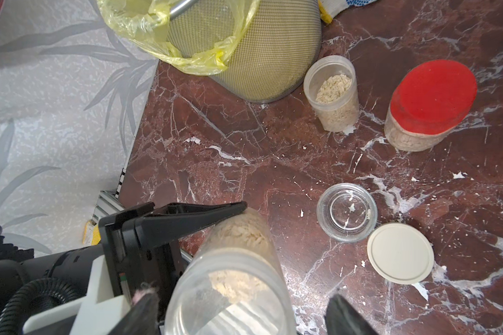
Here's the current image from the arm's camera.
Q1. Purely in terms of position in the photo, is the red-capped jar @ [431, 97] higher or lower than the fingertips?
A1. Higher.

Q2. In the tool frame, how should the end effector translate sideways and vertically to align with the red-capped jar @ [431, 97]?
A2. 198 millimeters right, 45 millimeters up.

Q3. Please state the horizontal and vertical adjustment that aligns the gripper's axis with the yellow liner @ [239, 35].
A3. 3 millimeters left, 99 millimeters up.

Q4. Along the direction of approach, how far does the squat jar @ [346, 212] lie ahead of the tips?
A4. 257 millimeters.

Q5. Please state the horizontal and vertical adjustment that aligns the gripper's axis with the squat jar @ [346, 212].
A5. 175 millimeters right, 141 millimeters down.

